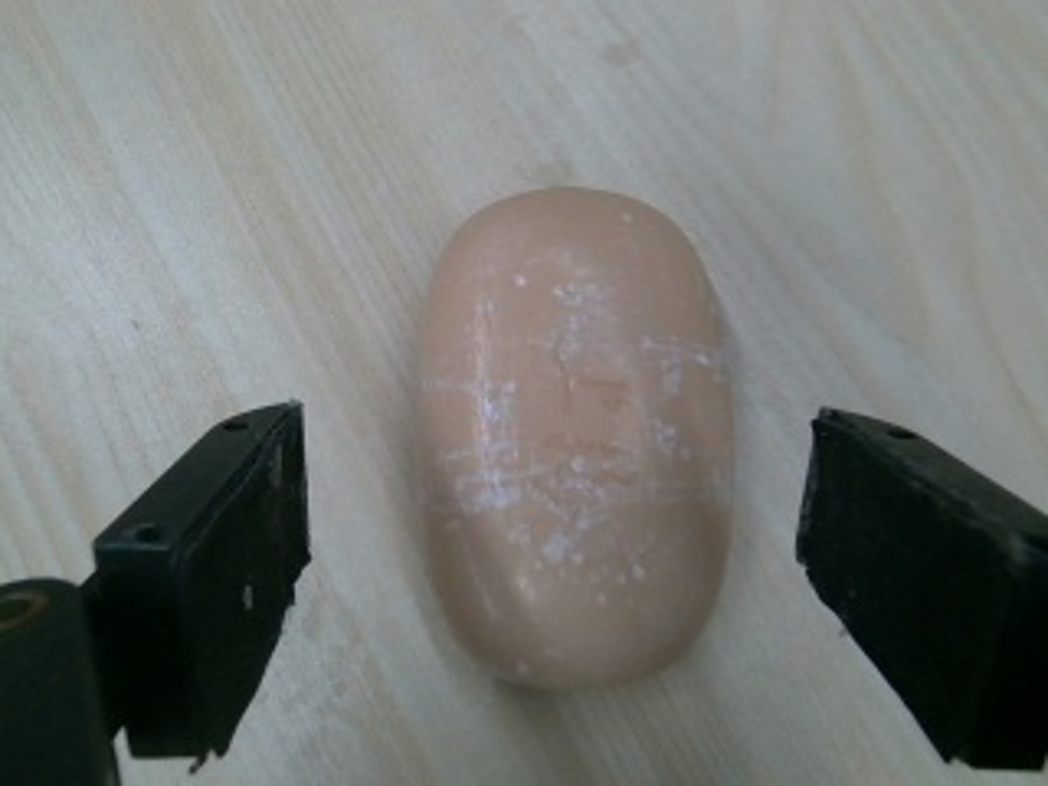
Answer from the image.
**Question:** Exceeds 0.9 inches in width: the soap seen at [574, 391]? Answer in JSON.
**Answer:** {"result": true}

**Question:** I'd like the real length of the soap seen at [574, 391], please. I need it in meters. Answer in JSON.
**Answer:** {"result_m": 0.090}

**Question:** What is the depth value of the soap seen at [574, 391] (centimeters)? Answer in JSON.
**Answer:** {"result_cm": 12.3}

